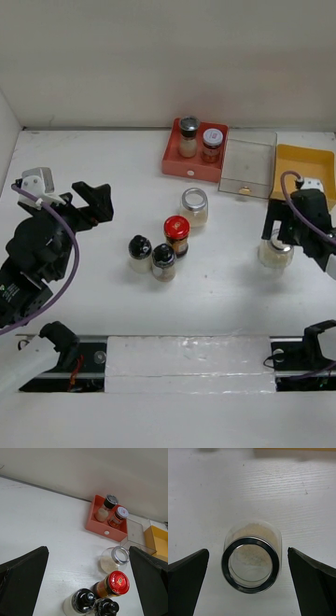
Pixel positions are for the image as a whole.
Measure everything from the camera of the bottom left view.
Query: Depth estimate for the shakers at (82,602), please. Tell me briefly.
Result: Along the camera's viewing axis, the shakers at (82,602) is 32.3 centimetres out.
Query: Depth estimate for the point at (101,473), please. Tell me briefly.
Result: Along the camera's viewing axis, the point at (101,473) is 63.2 centimetres out.
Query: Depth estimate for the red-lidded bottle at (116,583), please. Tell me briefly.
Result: Along the camera's viewing axis, the red-lidded bottle at (116,583) is 36.1 centimetres out.
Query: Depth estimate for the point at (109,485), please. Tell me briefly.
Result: Along the camera's viewing axis, the point at (109,485) is 68.4 centimetres out.
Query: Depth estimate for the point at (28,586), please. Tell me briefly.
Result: Along the camera's viewing axis, the point at (28,586) is 10.7 centimetres out.
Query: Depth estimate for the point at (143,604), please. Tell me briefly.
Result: Along the camera's viewing axis, the point at (143,604) is 10.6 centimetres out.
